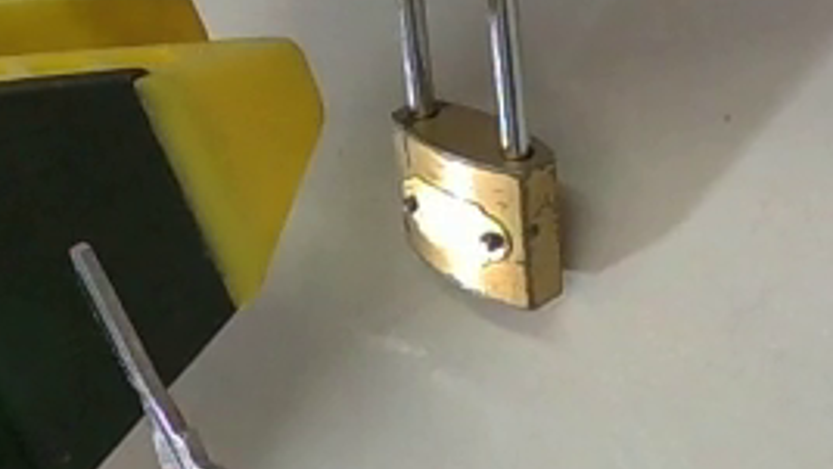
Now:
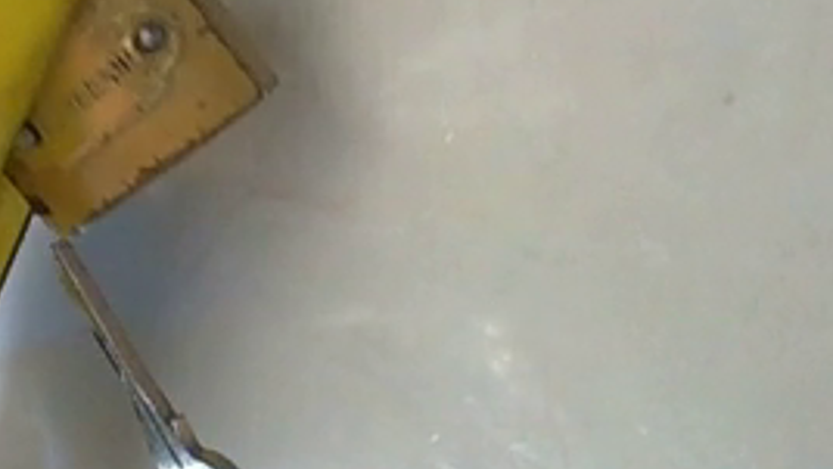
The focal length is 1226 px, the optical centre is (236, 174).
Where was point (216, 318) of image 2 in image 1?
[390, 371]
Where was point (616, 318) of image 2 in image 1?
[770, 421]
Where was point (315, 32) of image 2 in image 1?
[573, 182]
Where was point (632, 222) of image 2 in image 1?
[802, 359]
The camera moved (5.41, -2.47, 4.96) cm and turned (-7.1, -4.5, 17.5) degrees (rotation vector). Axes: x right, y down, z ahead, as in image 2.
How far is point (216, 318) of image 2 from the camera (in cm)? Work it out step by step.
Same point in image 1: (390, 371)
Lens distortion: small
Without the rotation = (390, 371) rotated by (7.1, 4.5, -17.5) degrees = (515, 151)
Disparity in x = 515 - 216 = 299 px
Pixels from centre = 515 - 236 = 279 px
Depth = (focal length * move right - pixels from centre * move ahead) / disparity = (1226 * 5.41 - 279 * 4.96) / 299 = (6632.66 - 1383.84) / 299 = 5248.82 / 299 = 17.6 cm
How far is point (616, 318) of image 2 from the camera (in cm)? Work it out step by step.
Same point in image 1: (770, 421)
Lens distortion: small
Without the rotation = (770, 421) rotated by (7.1, 4.5, -17.5) degrees = (911, 84)
Disparity in x = 911 - 616 = 295 px
Pixels from centre = 911 - 236 = 675 px
Depth = (focal length * move right - pixels from centre * move ahead) / disparity = (1226 * 5.41 - 675 * 4.96) / 295 = (6632.66 - 3348) / 295 = 3284.66 / 295 = 11.1 cm
